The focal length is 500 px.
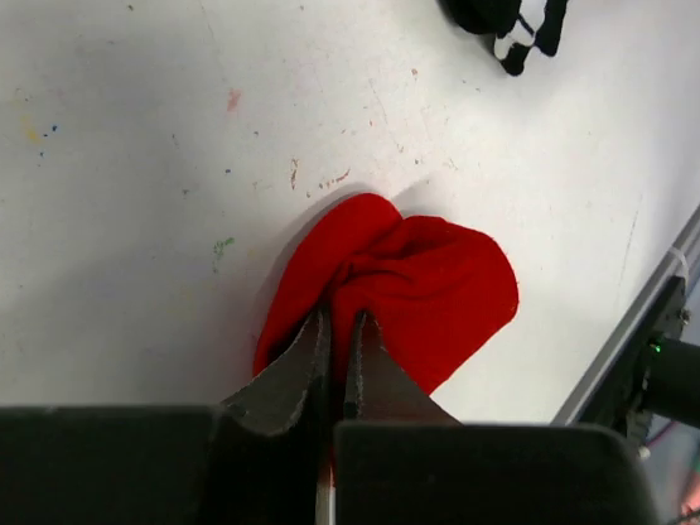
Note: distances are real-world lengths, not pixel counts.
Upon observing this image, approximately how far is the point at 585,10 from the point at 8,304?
27.7 cm

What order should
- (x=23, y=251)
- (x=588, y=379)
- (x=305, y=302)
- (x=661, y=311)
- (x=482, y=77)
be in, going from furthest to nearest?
(x=661, y=311)
(x=588, y=379)
(x=482, y=77)
(x=305, y=302)
(x=23, y=251)

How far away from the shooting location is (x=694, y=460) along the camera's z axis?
0.666 m

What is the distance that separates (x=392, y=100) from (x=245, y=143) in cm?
5.9

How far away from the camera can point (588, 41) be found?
25.5 cm

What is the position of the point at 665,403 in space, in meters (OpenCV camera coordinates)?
(0.240, 0.107, 0.364)

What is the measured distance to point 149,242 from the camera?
12.1 centimetres

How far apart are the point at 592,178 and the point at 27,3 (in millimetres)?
282

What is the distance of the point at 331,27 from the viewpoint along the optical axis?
0.477 ft

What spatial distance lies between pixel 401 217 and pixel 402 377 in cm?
8.2

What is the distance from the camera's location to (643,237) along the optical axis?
374mm

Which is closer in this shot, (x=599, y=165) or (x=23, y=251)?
(x=23, y=251)

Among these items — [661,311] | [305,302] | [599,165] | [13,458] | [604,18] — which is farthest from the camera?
[661,311]

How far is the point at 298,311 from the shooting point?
14.1 cm

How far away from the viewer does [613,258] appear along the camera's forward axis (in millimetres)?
334

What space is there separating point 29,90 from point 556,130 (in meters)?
0.228

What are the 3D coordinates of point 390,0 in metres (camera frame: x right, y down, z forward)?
(0.013, -0.085, 0.159)

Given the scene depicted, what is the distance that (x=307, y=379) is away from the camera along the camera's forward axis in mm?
91

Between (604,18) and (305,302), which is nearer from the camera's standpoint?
(305,302)

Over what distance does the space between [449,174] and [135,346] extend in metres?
0.130

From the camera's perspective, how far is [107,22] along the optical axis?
0.107 m

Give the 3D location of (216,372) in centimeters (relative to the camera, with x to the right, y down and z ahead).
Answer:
(-3.8, 3.1, 14.0)

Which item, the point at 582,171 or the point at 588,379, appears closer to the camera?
the point at 582,171
